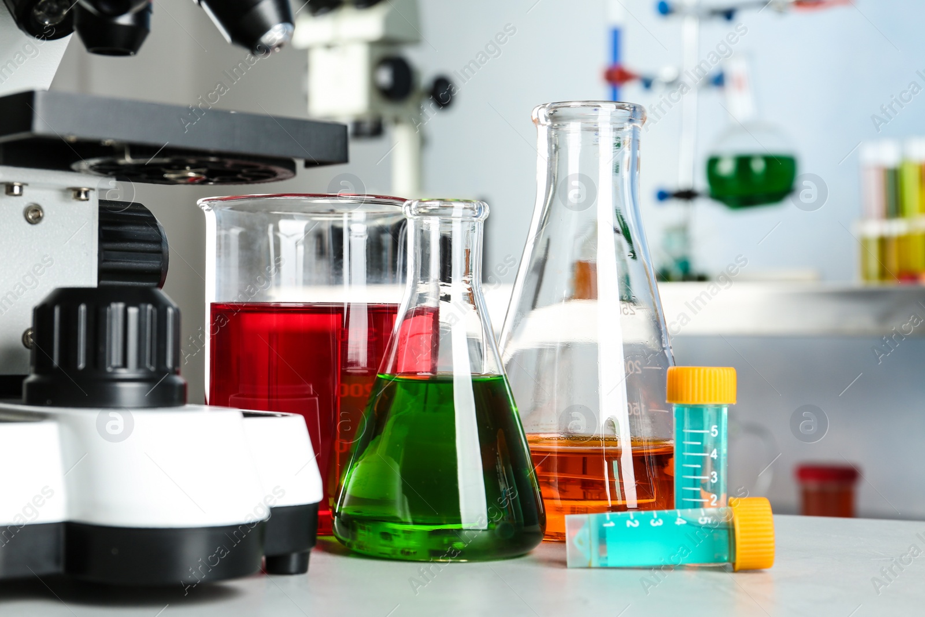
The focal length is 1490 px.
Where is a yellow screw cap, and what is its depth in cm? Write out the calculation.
Position in the image: (753, 533)
Opposite edges: (750, 497), (755, 569)
Span in the image = √((755 − 750)² + (569 − 497)²) = 72 px
Real span ≈ 2.1 cm
Distance = focal length × real span ÷ span in the image = 1490 × 2.1 ÷ 72 = 43.5 cm
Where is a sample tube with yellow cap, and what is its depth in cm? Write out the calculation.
Position in the image: (674, 538)
Opposite edges: (567, 541), (772, 532)
Span in the image = √((772 − 567)² + (541 − 532)²) = 205 px
Real span ≈ 6.1 cm
Distance = focal length × real span ÷ span in the image = 1490 × 6.1 ÷ 205 = 44.3 cm
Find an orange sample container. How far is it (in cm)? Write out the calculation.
Position in the image: (827, 490)
Opposite edges: (800, 485), (854, 494)
Span in the image = √((854 − 800)² + (494 − 485)²) = 55 px
Real span ≈ 4.7 cm
Distance = focal length × real span ÷ span in the image = 1490 × 4.7 ÷ 55 = 127.3 cm
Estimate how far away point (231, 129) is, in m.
0.435
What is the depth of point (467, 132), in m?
1.518
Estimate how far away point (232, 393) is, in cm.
48.7
